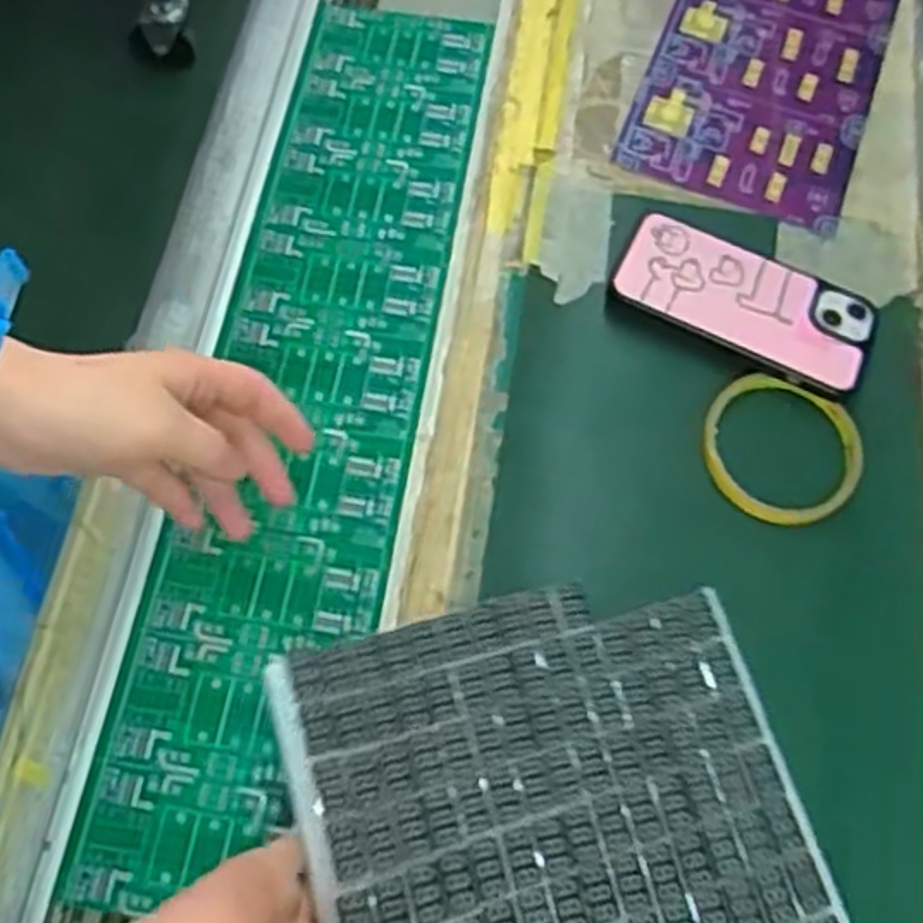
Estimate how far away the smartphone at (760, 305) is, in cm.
60.0
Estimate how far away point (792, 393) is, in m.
0.56
